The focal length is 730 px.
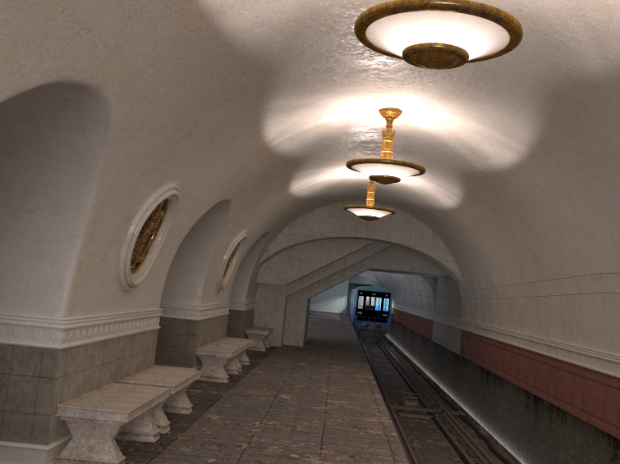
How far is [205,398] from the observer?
10374mm

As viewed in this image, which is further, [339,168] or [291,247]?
[291,247]

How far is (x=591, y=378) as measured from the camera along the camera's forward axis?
367 inches

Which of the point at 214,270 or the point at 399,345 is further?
the point at 399,345

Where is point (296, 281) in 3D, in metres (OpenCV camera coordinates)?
(-0.36, 1.37, 20.28)

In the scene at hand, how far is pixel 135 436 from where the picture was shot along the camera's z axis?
24.2ft

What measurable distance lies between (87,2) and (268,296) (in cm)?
1658

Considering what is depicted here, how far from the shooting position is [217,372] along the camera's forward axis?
12.1 m

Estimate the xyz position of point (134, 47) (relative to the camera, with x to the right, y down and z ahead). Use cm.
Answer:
(-117, -122, 482)

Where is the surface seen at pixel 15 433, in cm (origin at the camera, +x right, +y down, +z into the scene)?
(-242, 165, 609)

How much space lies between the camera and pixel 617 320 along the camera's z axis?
8.47m

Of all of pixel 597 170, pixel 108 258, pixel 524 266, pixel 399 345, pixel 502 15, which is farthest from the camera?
pixel 399 345

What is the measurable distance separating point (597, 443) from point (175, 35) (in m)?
7.39

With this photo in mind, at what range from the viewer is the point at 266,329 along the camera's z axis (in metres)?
18.8

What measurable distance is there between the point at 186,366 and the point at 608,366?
6.54 m

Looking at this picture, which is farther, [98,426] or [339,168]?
[339,168]

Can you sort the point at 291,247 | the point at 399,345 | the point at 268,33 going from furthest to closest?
the point at 399,345
the point at 291,247
the point at 268,33

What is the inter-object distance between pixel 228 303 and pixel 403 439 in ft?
14.9

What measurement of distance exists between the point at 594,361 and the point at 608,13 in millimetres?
5526

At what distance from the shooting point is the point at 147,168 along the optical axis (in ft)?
22.3

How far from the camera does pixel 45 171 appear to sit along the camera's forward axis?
5901 mm

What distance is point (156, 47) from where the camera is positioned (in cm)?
505

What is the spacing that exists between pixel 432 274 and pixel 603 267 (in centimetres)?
1260
